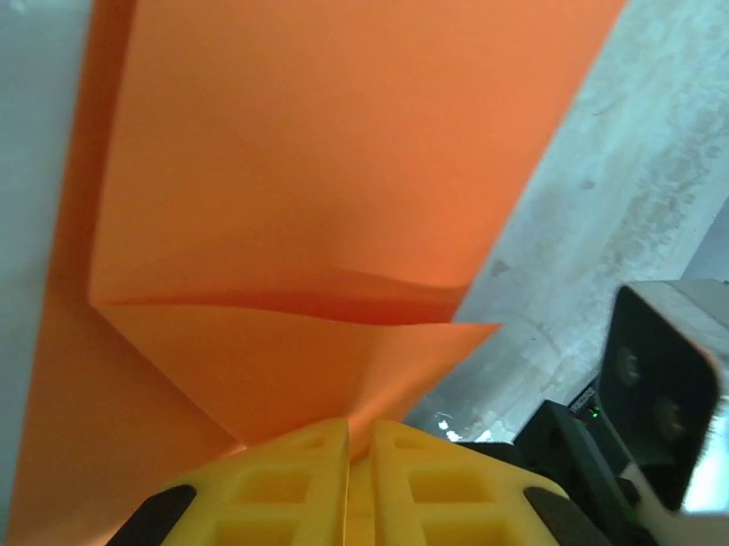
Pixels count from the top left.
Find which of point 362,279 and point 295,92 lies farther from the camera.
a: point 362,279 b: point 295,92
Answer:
a: point 362,279
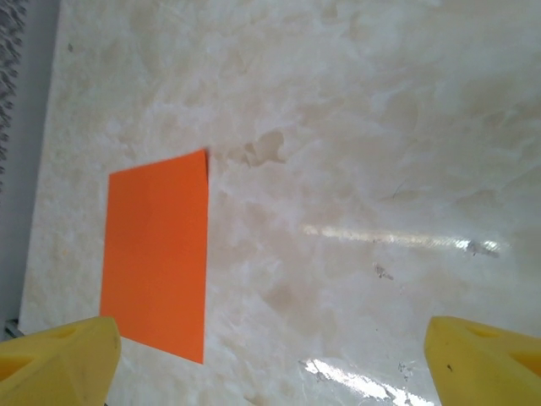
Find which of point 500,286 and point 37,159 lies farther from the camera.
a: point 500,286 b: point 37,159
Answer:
b: point 37,159
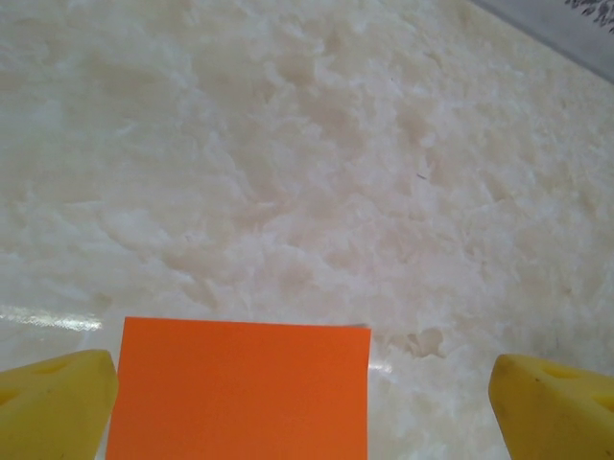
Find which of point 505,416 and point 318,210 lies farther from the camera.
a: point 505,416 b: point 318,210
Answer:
b: point 318,210
